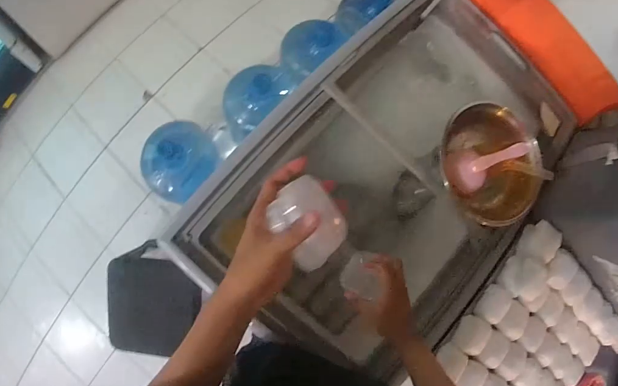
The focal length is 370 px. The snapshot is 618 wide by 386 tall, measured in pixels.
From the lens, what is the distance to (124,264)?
975mm

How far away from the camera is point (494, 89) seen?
3.004ft

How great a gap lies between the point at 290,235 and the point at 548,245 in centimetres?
63.9

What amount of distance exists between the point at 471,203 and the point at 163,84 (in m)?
1.35

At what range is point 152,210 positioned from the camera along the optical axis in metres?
1.40

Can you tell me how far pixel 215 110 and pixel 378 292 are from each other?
1168 millimetres

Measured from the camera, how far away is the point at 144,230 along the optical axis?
1.40 metres

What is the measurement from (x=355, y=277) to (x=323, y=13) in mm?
1434

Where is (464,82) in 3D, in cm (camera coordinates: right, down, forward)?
(42.3, -30.8, 93.7)

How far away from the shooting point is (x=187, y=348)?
361 mm

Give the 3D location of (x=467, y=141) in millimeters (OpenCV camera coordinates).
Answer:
(340, -113, 751)

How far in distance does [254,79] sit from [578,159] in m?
0.92

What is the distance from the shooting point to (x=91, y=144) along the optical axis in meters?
1.45

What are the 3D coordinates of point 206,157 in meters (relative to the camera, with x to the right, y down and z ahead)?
(-0.379, -0.131, 1.339)

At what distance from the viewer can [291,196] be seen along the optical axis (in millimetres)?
363

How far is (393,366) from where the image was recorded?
2.355ft

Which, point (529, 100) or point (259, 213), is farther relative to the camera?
point (529, 100)

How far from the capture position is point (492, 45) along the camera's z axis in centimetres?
81.7

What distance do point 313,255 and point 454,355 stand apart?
1.687 ft
